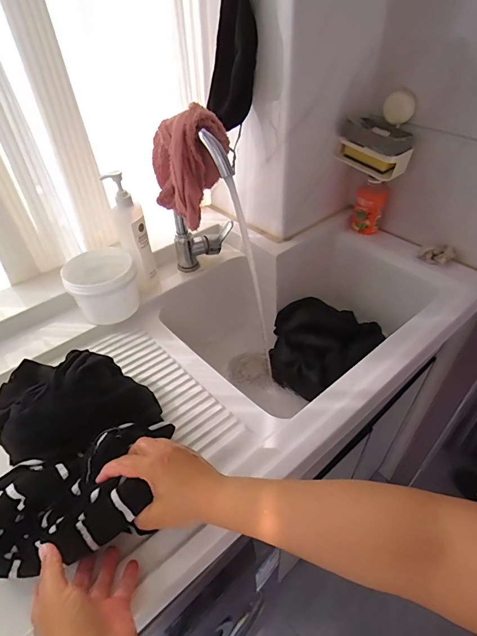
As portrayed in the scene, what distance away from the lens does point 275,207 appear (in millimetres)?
801

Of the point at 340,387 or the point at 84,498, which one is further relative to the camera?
the point at 340,387

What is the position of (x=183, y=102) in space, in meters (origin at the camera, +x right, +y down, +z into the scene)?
(-0.118, -0.464, 0.812)

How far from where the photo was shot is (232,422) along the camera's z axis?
0.55 m

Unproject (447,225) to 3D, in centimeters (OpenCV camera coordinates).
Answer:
(44.9, -19.8, 81.3)

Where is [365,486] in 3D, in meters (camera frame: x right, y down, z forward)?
(0.118, 0.156, 0.350)

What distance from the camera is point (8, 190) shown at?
0.67m

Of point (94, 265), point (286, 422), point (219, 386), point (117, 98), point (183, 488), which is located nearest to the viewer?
point (183, 488)

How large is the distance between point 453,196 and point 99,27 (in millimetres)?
782

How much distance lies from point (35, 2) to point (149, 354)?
0.56 metres

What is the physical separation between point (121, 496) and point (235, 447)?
0.17 m

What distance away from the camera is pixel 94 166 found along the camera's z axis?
743 mm

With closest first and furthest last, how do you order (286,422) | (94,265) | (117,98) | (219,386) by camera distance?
1. (286,422)
2. (219,386)
3. (94,265)
4. (117,98)

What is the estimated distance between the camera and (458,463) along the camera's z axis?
4.357 ft

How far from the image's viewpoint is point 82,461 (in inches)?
16.61

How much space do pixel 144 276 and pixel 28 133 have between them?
307mm

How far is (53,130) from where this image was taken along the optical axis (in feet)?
2.17

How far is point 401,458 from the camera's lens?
1.38 m

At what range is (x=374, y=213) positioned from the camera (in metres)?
0.81

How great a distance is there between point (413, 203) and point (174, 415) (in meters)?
0.66

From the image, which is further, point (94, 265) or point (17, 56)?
point (94, 265)

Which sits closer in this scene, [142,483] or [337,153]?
[142,483]

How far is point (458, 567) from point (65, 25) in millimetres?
1065
